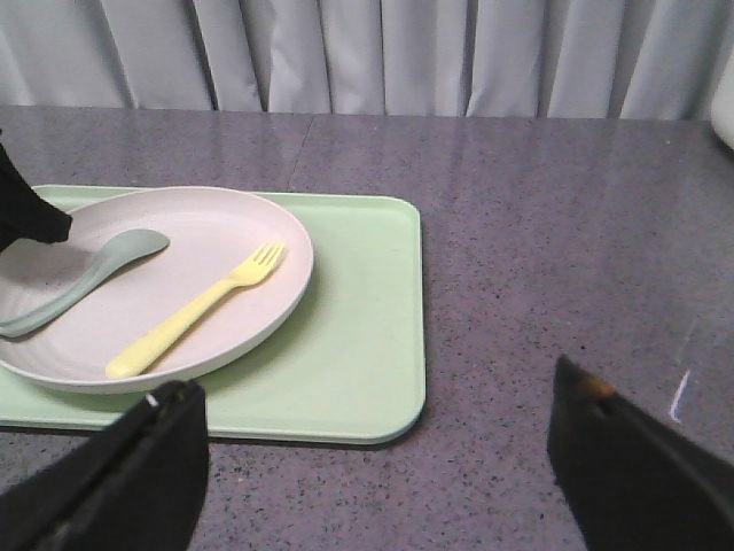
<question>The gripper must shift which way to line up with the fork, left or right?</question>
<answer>Left</answer>
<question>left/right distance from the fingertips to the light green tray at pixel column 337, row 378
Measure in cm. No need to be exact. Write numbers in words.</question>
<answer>Left two centimetres</answer>
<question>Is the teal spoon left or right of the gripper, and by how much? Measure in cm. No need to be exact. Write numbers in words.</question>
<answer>Left nineteen centimetres</answer>
